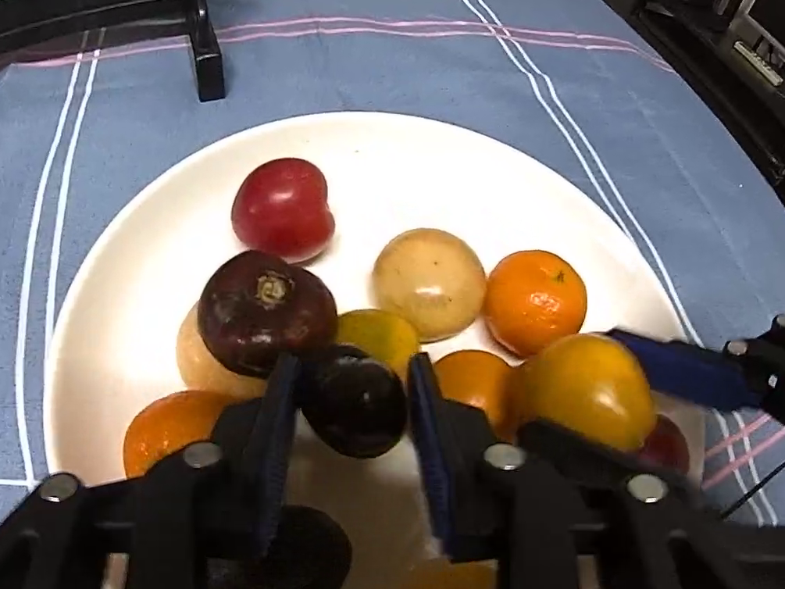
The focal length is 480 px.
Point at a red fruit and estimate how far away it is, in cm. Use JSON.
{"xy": [282, 214], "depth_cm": 17.9}
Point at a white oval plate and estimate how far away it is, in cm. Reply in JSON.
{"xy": [390, 171], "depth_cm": 22.6}
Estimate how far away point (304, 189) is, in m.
0.18
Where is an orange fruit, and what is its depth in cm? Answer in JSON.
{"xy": [534, 298], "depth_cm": 17.2}
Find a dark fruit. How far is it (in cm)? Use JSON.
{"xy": [261, 308], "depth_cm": 13.3}
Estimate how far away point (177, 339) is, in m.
0.15
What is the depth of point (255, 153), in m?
0.21
